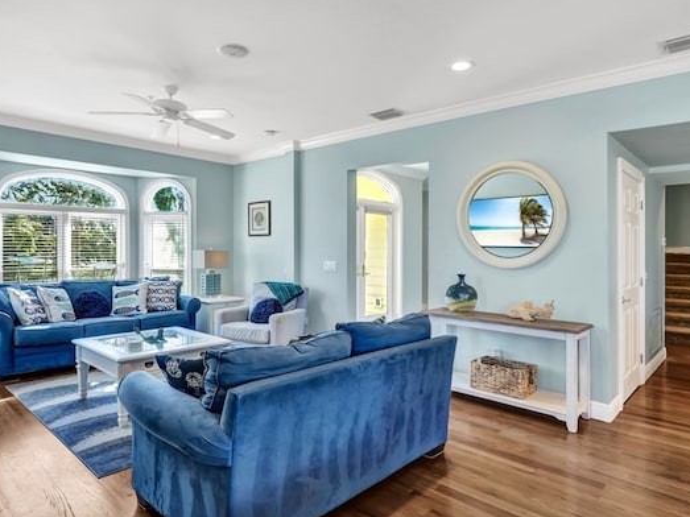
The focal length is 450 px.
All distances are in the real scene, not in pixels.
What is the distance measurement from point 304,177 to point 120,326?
284cm

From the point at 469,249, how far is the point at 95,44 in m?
3.42

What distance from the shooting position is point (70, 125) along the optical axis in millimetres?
4942

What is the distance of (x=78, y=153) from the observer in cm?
516

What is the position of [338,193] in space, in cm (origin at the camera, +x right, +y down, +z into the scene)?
(-9, -80, 541)

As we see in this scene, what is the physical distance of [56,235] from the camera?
5.74 m

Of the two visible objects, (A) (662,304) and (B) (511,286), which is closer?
(B) (511,286)

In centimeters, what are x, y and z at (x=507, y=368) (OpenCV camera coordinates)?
(132, 90, 370)

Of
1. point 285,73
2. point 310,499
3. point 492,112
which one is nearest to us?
point 310,499

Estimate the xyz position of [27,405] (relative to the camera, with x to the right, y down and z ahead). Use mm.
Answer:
(-2645, 1221, 3623)

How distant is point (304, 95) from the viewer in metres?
3.98

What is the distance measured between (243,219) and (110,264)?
198 cm

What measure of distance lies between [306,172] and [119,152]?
2388mm

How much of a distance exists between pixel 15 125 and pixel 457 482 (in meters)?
5.37

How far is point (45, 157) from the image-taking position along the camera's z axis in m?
4.93

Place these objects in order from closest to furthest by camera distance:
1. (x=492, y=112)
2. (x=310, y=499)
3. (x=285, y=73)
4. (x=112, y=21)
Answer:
1. (x=310, y=499)
2. (x=112, y=21)
3. (x=285, y=73)
4. (x=492, y=112)

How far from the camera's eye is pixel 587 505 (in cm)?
240

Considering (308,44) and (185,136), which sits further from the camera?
(185,136)

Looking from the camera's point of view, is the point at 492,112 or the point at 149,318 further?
the point at 149,318

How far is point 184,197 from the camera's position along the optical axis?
6518mm

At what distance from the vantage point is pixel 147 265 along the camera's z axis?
6523 mm

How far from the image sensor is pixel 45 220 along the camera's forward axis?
5.65 m

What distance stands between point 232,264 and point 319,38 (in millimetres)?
4505
